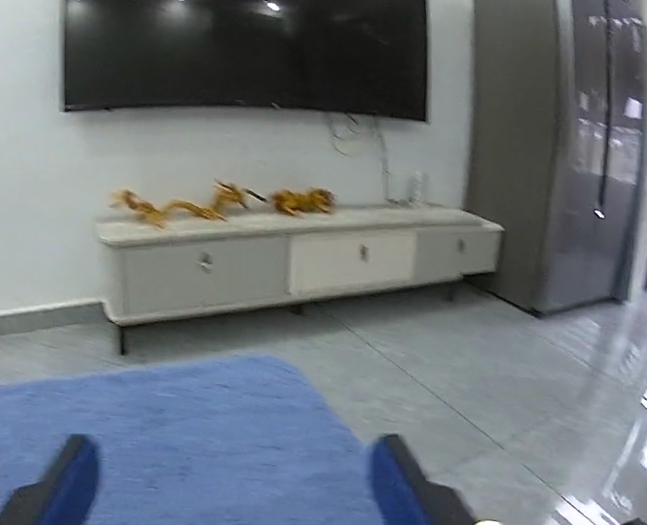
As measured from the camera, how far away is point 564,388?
1528 mm

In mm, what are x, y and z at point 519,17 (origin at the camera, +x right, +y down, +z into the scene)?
(1011, -1210, 1946)

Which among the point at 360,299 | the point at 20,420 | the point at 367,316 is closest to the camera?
the point at 20,420

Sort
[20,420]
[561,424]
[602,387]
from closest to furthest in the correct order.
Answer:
[20,420] → [561,424] → [602,387]

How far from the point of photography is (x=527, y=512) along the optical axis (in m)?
0.926

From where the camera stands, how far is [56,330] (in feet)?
5.145

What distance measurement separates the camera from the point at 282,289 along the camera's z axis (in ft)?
5.652

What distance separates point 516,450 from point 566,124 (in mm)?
1462

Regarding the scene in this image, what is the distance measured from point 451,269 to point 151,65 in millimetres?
1550

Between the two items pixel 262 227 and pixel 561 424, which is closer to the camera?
pixel 561 424

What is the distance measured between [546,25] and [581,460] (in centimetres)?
182.1

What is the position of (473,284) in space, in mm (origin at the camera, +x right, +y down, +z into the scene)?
(832, 105, 2496)

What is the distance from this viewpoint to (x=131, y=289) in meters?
1.417

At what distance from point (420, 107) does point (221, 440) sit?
1.962m

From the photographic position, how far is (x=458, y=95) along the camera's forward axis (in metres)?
2.296

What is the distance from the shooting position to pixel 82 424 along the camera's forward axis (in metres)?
0.413

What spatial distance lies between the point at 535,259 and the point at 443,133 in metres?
0.772

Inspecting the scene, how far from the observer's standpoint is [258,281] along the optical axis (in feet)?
5.448

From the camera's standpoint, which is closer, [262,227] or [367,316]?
[262,227]

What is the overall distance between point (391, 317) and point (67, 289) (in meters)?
1.335

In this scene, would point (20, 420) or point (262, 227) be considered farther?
point (262, 227)

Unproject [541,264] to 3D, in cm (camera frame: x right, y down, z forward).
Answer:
(105.7, -1.4, 208.8)

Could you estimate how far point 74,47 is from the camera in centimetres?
129.3
